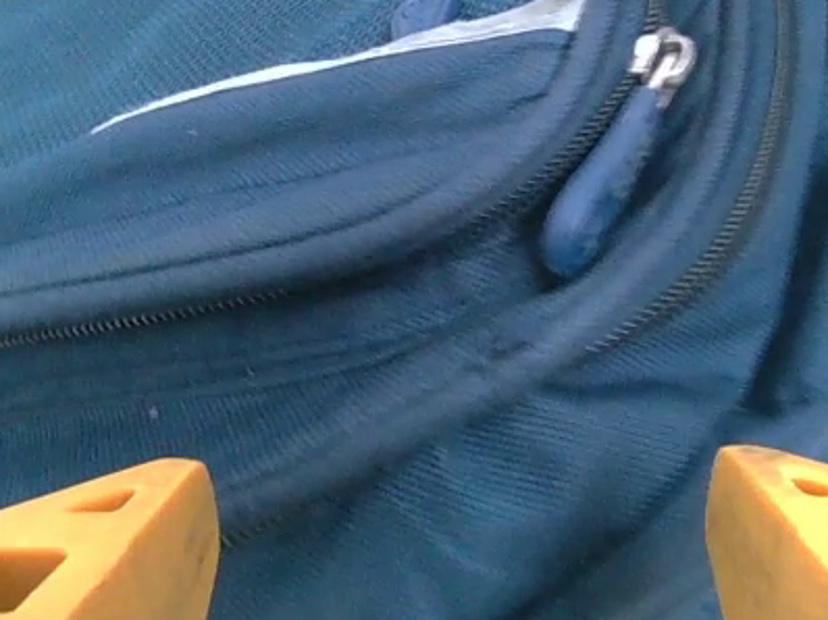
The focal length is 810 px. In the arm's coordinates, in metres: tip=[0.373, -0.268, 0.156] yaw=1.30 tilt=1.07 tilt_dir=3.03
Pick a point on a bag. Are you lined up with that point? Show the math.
Bag: pixel (435, 125)
Where the gripper would land if it went straight down: (530, 554)
Error right in the picture ≈ -0.003 m
Error up in the picture ≈ 0.057 m
Picture right, in the arm's axes = (cos(yaw), sin(yaw)) = (cos(1.30), sin(1.30)) = (0.267, 0.964)
Picture up, in the arm's axes = (-sin(yaw), cos(yaw)) = (-0.964, 0.267)
Move = error right * picture right + error up * picture up = -0.003 * (0.267, 0.964) + 0.057 * (-0.964, 0.267) = (-0.056, 0.012) m
Target = tip + move = (0.373, -0.268) + (-0.056, 0.012) = (0.317, -0.256) m
Distance to move = sqrt((-0.056)^2 + 0.012^2) = 0.057 m
Lined up (within 0.02 m)? 0.057 >= 0.02, so no
